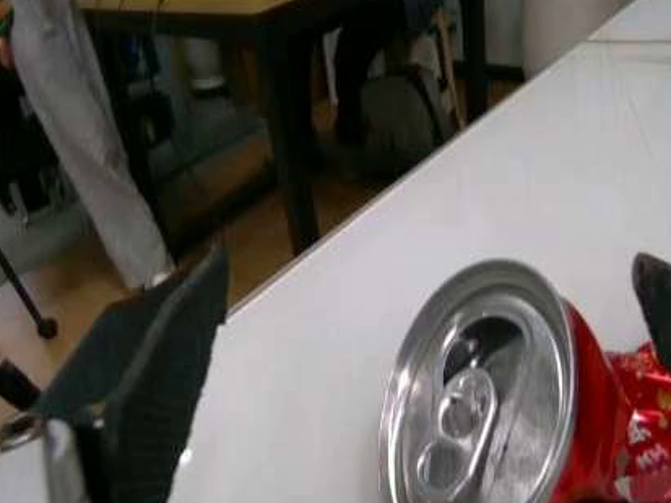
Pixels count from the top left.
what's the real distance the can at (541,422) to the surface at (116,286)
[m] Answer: roughly 2.07 metres
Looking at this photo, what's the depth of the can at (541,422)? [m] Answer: roughly 0.09 metres
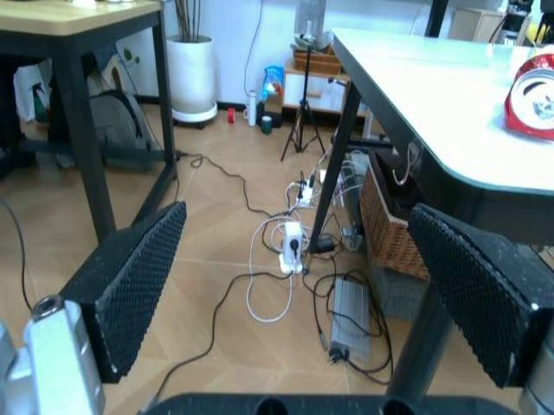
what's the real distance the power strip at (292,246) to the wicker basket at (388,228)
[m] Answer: roughly 0.39 metres
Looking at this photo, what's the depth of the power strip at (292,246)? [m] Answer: roughly 1.21 metres
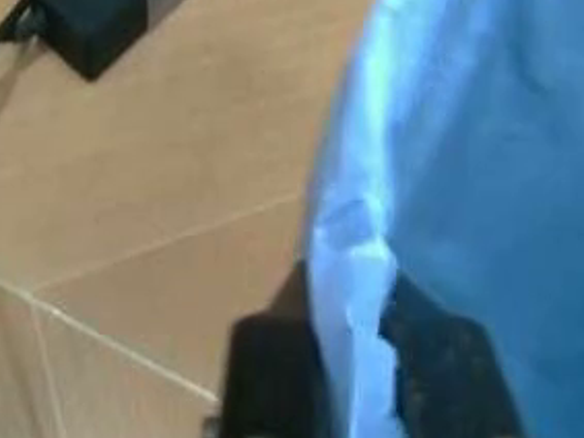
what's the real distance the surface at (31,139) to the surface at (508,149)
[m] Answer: roughly 0.32 metres
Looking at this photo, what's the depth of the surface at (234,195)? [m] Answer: roughly 0.42 metres
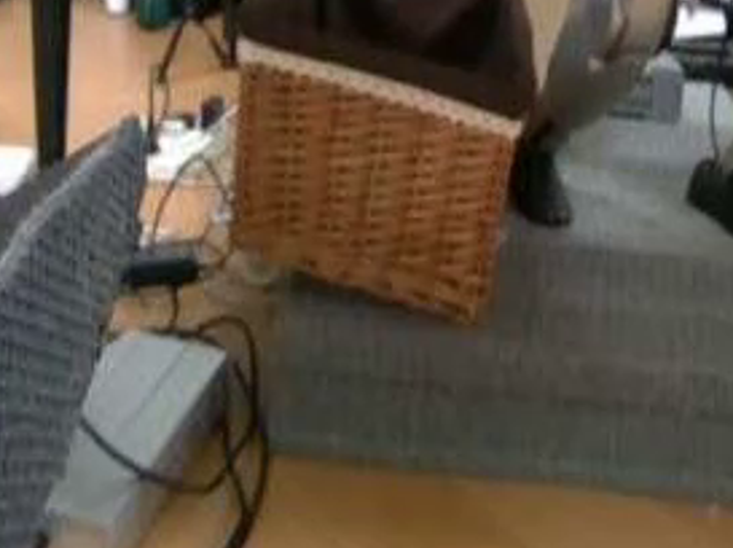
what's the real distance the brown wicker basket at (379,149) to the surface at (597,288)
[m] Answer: roughly 0.32 metres
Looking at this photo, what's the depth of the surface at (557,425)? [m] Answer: roughly 0.94 metres
